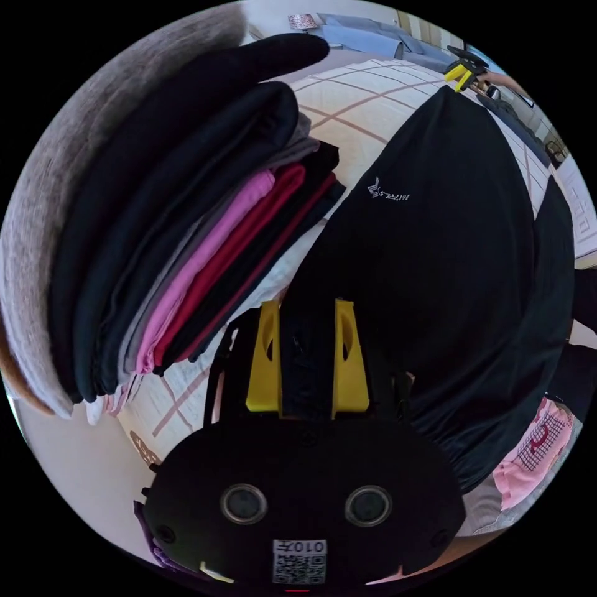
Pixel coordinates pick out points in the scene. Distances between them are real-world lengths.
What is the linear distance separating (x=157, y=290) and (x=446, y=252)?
0.281 meters

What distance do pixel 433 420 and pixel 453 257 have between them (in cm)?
19.1

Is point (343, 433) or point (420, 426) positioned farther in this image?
point (420, 426)

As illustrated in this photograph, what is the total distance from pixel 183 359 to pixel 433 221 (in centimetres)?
38.0

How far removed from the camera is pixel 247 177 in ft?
0.321

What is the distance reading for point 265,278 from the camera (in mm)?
224

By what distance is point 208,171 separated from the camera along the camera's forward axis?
7.0 centimetres

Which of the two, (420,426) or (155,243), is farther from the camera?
(420,426)

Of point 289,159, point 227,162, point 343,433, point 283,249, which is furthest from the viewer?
point 283,249

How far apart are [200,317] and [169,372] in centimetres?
19.8

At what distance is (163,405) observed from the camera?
268mm

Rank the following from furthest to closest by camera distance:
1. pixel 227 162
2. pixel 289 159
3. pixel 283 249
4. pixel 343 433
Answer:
pixel 283 249, pixel 289 159, pixel 227 162, pixel 343 433

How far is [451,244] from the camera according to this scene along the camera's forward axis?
144 millimetres

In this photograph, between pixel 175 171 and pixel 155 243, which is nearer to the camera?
pixel 175 171

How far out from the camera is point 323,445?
4.4 cm

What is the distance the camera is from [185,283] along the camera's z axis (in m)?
0.128

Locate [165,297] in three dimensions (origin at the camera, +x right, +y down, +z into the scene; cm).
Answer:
(-11.7, -0.6, 12.3)

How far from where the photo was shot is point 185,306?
0.153 meters

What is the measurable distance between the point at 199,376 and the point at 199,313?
0.136m

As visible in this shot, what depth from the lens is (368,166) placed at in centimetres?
19.6

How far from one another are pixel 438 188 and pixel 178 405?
0.541 m

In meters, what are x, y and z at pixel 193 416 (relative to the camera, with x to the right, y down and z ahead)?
(-0.199, 0.206, 0.244)

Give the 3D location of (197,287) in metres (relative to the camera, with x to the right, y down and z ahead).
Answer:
(-0.099, -0.016, 0.149)
